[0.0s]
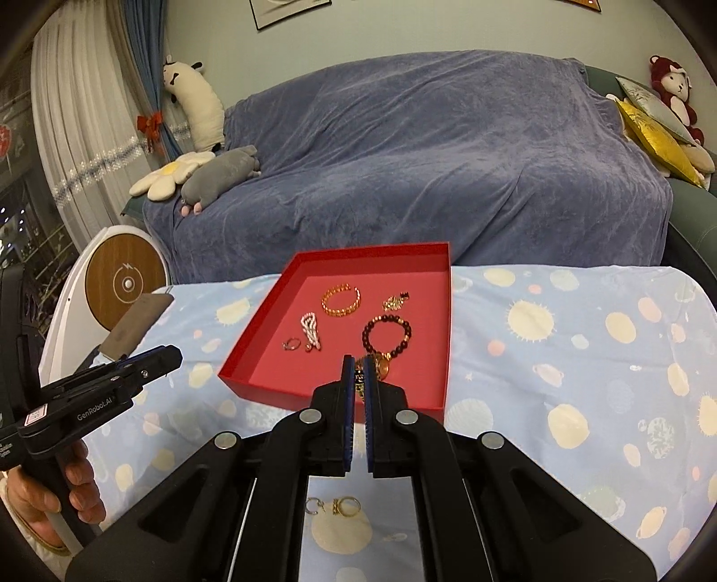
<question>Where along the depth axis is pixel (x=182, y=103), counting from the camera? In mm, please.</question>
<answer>1272</answer>
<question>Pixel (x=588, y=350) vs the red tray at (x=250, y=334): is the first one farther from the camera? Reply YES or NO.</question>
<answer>NO</answer>
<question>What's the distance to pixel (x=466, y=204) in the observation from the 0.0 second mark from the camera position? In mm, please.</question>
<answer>707</answer>
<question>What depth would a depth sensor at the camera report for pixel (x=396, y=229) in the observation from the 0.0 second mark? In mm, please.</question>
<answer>796</answer>
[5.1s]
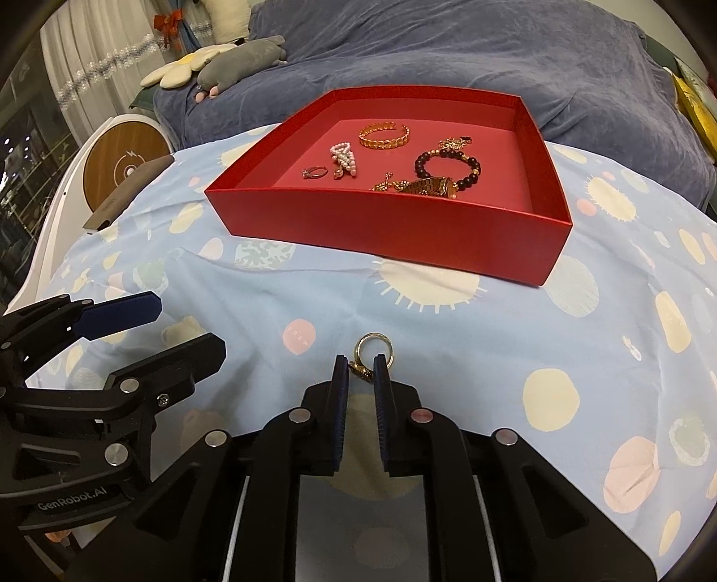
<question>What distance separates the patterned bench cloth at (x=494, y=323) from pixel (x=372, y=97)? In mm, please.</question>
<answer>306</answer>
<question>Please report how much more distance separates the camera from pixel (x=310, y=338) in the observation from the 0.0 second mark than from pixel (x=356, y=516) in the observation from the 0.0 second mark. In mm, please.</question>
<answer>161</answer>
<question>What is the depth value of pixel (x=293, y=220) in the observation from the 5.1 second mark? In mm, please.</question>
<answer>171</answer>
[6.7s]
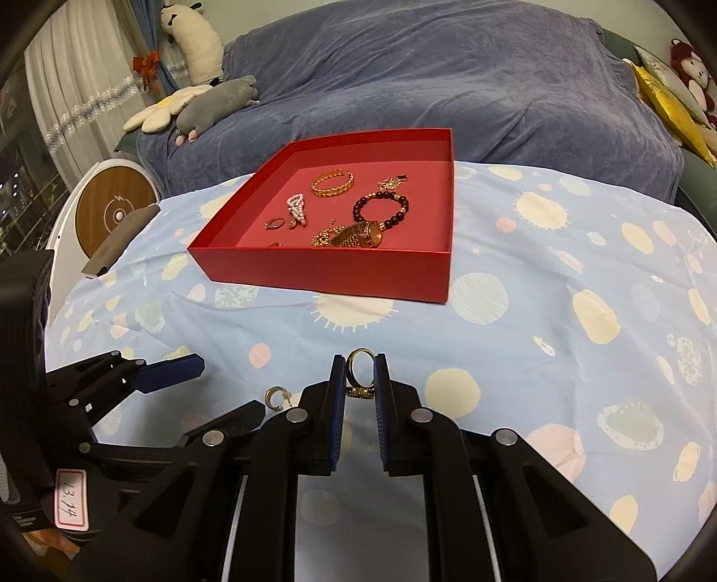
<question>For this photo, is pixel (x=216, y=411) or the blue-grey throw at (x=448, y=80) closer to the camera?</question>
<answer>pixel (x=216, y=411)</answer>
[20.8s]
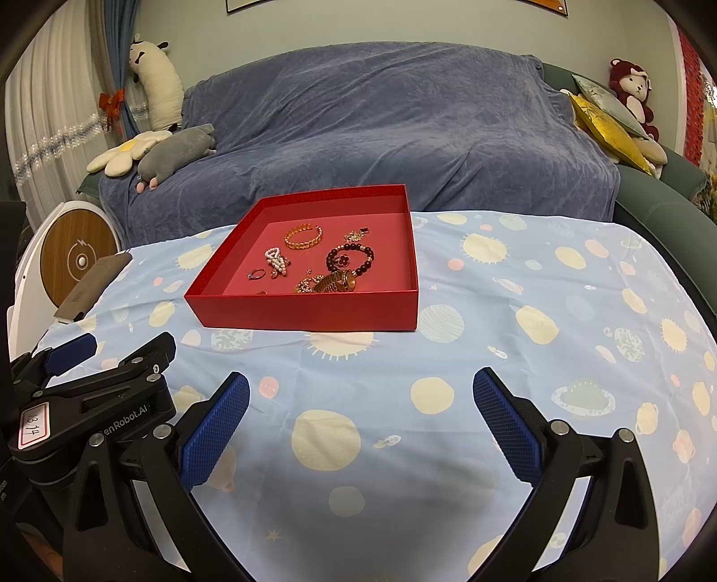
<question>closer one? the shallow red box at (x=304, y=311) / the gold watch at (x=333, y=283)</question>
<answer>shallow red box</answer>
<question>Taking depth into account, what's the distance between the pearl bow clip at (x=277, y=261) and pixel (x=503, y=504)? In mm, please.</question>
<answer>344</answer>
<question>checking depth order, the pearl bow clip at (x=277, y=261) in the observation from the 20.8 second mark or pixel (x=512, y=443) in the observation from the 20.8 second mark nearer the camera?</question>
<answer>pixel (x=512, y=443) in the observation from the 20.8 second mark</answer>
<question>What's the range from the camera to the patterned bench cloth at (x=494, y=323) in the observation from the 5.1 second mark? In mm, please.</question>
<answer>134</answer>
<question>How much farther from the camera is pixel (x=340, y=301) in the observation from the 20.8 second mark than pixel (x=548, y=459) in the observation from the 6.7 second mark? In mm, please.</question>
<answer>122</answer>
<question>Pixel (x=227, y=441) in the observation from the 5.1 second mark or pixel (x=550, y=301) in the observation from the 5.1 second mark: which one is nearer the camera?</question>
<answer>pixel (x=227, y=441) in the observation from the 5.1 second mark</answer>
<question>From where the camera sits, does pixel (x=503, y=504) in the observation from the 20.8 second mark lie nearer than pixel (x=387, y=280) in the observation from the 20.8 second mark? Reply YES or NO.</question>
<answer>YES</answer>
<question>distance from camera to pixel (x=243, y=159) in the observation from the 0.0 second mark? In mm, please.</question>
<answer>1158</answer>
